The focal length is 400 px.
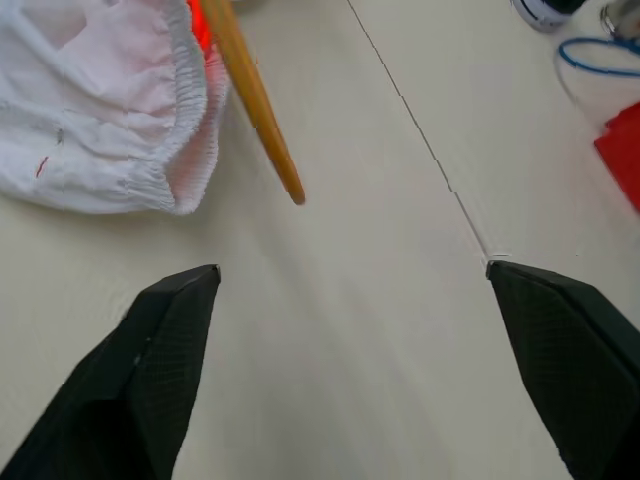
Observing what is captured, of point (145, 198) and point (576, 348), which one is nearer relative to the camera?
point (576, 348)

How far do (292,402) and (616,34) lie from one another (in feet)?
1.907

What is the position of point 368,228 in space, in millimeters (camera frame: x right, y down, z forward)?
(37, -8, 278)

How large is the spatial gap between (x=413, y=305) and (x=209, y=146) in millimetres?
170

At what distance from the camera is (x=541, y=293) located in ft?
0.261

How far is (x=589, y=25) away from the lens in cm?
47.7

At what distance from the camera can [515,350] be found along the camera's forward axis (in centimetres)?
9.2

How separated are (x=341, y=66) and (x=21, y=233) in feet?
0.811

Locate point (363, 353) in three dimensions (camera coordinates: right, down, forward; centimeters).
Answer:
(3.0, 7.2, 25.0)

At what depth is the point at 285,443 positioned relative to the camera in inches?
8.44

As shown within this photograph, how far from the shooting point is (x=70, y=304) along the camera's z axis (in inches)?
7.57

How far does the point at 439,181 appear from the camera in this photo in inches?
12.72

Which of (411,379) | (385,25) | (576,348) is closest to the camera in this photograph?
(576,348)

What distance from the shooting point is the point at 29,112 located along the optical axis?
0.199 m

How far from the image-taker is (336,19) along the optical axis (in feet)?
1.082

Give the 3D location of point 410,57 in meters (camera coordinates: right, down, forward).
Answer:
(0.086, -0.165, 0.356)

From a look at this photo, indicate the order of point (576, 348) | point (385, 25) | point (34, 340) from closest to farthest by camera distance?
point (576, 348)
point (34, 340)
point (385, 25)

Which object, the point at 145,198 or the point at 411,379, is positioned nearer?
the point at 145,198

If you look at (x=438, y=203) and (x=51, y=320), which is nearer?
(x=51, y=320)

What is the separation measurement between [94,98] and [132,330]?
0.632 feet

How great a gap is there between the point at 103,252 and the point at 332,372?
0.476 ft

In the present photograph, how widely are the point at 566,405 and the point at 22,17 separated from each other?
286 millimetres

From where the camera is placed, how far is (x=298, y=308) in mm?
240
